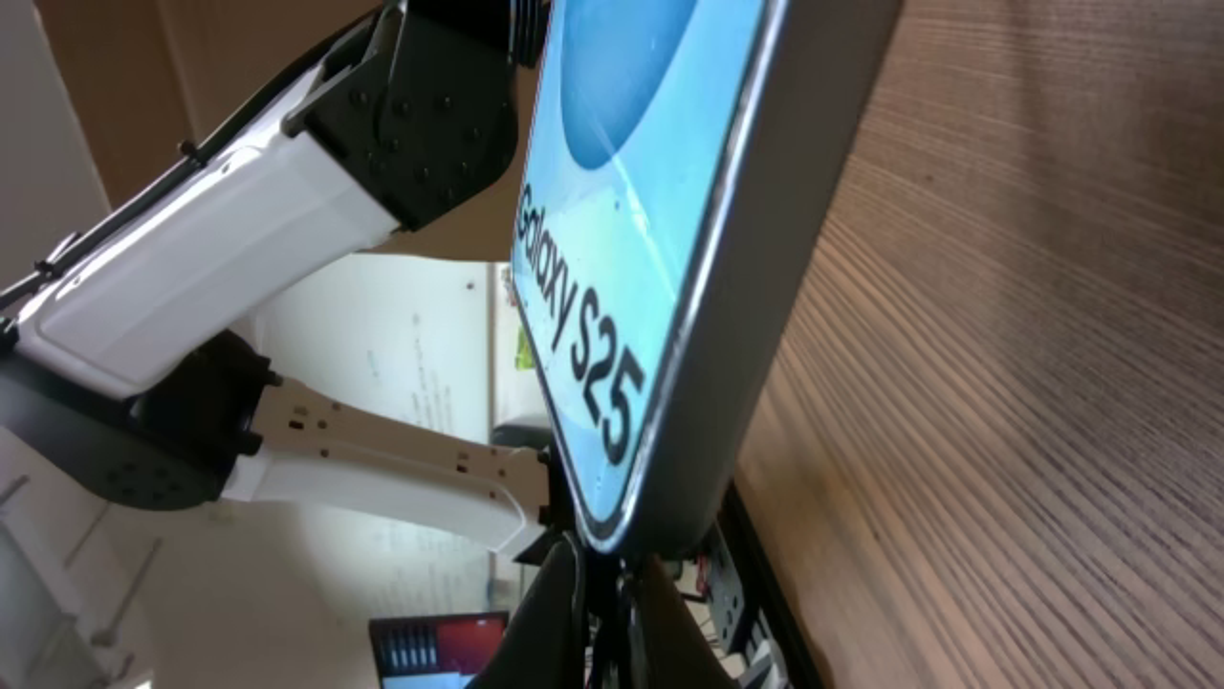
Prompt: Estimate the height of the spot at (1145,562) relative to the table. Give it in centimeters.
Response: about 0.0 cm

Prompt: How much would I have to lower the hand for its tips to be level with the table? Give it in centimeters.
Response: about 16.7 cm

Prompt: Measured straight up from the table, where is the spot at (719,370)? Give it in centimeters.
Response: about 16.9 cm

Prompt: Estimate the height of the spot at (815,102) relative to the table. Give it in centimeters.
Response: about 16.6 cm

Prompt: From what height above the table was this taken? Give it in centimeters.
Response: about 18.3 cm

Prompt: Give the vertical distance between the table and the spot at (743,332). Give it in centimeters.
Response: about 16.8 cm

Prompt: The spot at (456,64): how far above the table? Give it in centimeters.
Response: about 19.7 cm

